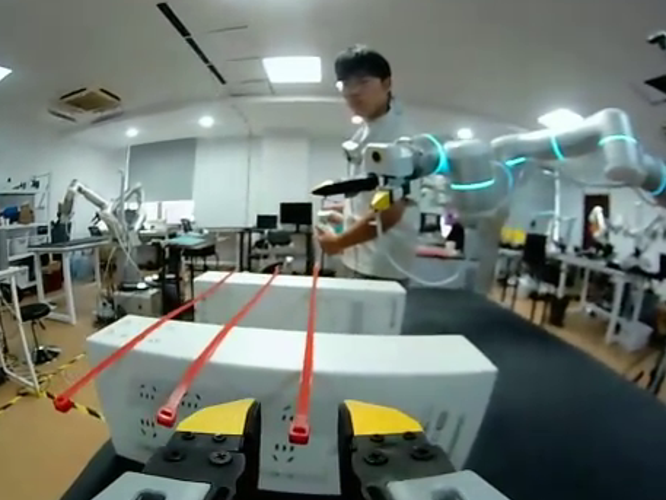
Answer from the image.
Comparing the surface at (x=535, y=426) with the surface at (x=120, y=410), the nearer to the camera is the surface at (x=120, y=410).
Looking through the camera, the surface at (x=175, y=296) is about 2.489 metres away.
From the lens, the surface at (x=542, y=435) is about 0.223 metres away.
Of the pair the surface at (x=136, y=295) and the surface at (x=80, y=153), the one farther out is the surface at (x=80, y=153).
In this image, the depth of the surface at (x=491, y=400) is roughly 0.304 metres.
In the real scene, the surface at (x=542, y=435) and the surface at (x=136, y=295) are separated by 2.724 metres, point to point.
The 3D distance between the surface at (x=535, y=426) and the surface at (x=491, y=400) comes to 0.071 metres.
